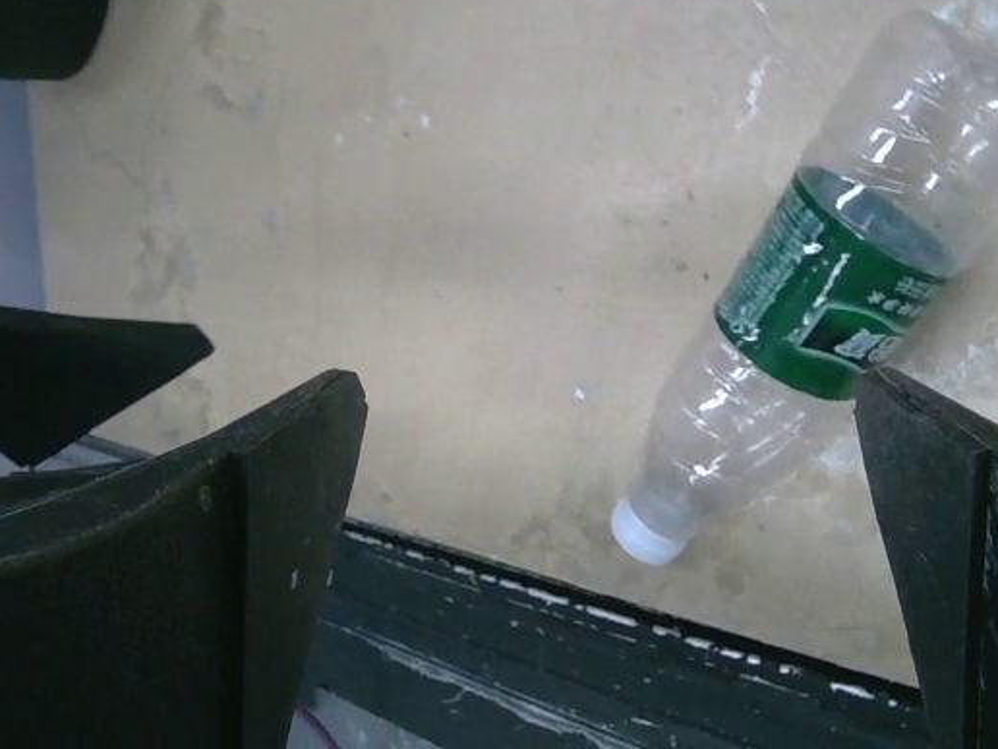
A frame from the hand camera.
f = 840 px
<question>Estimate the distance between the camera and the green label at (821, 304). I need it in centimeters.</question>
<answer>25.9</answer>
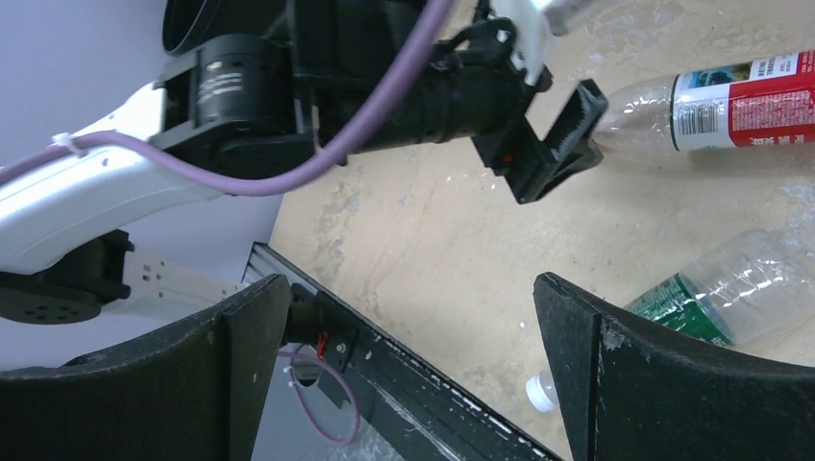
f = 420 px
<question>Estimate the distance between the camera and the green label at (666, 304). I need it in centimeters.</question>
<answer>29.8</answer>
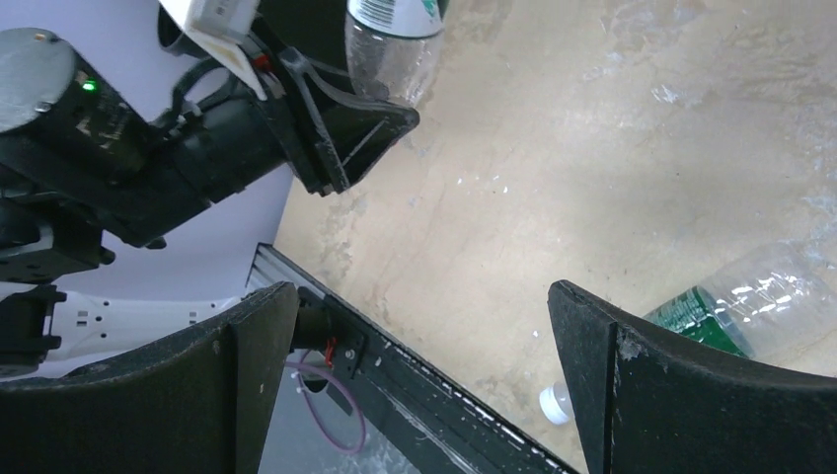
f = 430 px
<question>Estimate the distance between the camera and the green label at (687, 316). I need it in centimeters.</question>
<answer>29.9</answer>
